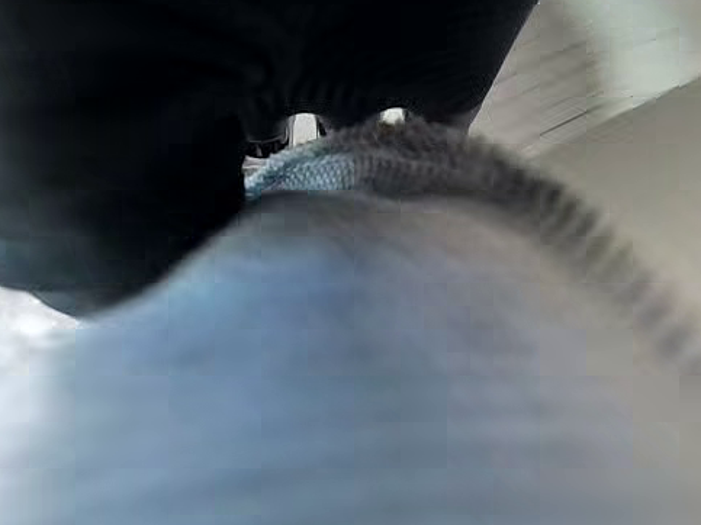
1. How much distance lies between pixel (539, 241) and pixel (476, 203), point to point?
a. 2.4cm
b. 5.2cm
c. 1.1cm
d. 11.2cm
c.
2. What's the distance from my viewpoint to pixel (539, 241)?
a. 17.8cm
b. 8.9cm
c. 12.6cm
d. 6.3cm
d.
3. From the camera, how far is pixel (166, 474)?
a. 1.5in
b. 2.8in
a.
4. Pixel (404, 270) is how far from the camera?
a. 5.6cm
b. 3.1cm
a.
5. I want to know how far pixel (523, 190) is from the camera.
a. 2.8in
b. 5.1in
a.
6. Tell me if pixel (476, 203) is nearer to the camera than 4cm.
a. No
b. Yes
a.
